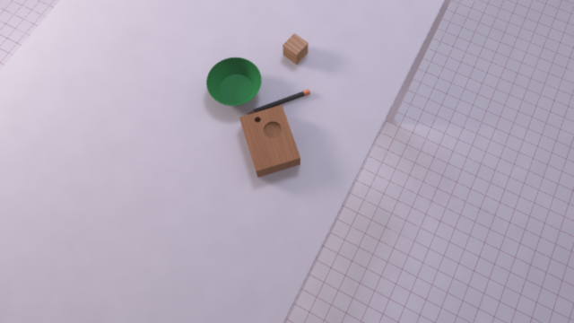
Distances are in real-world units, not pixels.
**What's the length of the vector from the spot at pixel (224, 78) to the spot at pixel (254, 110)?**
9.6cm

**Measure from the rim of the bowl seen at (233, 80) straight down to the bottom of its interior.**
3.1cm

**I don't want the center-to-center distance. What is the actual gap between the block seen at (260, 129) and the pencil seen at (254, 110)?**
1.2cm

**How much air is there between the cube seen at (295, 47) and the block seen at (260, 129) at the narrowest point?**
11.0cm

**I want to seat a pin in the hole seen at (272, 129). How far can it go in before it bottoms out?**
0.7cm

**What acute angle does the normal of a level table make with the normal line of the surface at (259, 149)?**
0 deg

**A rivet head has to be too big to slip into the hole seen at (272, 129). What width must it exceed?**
3.3cm

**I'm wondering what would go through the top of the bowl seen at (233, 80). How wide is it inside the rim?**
10.3cm

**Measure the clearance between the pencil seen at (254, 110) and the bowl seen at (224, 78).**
1.8cm

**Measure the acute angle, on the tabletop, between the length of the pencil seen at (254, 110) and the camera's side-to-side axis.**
22 deg

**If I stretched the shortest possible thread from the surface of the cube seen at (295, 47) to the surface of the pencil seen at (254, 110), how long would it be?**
6.3cm

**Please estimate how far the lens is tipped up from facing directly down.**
20 deg

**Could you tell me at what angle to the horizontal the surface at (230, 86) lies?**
0 deg

